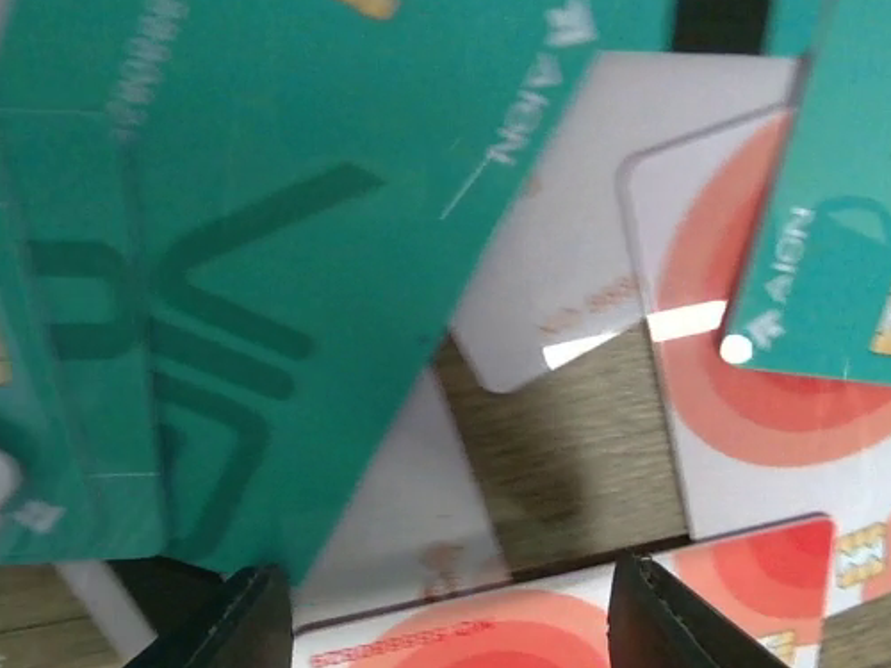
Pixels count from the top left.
[request] Pushing the red circle near (767, 419) from its right side in the image, would it travel toward the edge or the middle of the photo?
[reply] The middle.
[request] Suppose a tracker confused the two and placed the red circle near (767, 419) at the white credit card near (553, 291)'s location. In the image, is its error toward the right or left?
[reply] Left.
